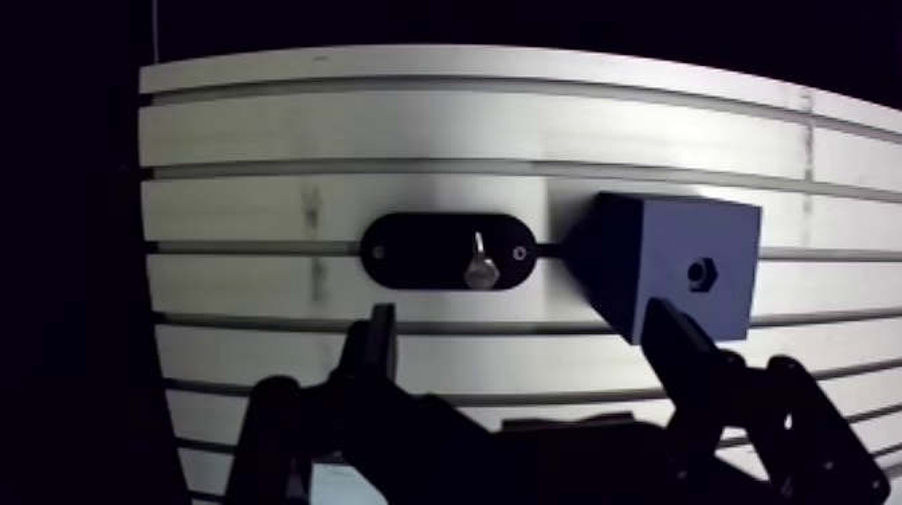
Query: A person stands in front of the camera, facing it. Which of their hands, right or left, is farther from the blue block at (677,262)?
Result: right
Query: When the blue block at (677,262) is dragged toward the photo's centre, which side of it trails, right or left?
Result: right
